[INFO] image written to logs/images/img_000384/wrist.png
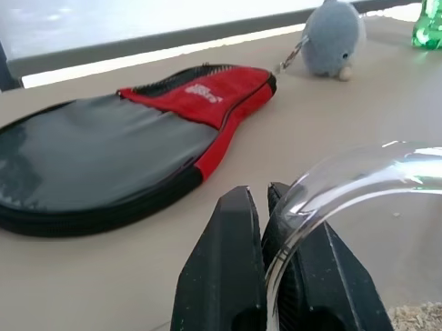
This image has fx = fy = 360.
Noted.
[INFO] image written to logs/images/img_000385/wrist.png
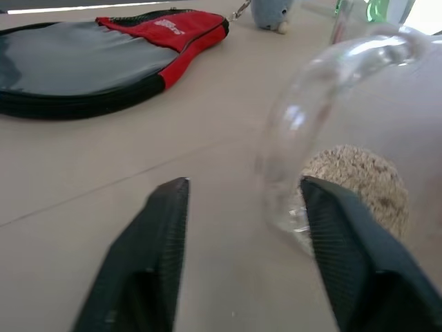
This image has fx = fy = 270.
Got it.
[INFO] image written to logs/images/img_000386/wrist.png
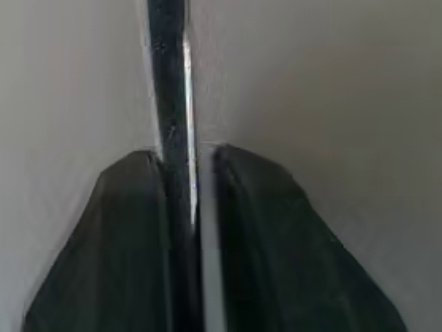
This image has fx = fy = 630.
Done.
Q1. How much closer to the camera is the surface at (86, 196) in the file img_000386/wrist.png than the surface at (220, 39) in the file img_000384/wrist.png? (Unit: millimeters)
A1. 622 mm

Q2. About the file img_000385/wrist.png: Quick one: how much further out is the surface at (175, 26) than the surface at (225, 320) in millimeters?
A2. 217 mm

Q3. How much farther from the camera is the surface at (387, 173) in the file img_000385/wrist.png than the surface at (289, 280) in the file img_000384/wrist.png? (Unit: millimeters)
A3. 72 mm

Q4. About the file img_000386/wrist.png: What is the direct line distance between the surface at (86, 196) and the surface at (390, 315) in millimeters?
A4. 50 mm

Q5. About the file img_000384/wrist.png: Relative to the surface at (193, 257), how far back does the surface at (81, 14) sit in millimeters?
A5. 515 mm

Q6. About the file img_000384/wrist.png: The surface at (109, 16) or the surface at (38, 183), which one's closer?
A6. the surface at (38, 183)

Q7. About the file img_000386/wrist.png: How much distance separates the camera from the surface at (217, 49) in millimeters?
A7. 94 mm

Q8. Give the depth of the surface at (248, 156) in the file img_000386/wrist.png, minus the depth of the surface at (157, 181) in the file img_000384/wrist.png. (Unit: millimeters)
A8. -129 mm

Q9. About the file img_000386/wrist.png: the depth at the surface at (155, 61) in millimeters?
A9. 98 mm

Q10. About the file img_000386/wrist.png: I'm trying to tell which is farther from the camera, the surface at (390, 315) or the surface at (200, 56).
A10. the surface at (200, 56)

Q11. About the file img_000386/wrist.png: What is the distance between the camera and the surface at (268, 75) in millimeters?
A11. 92 mm

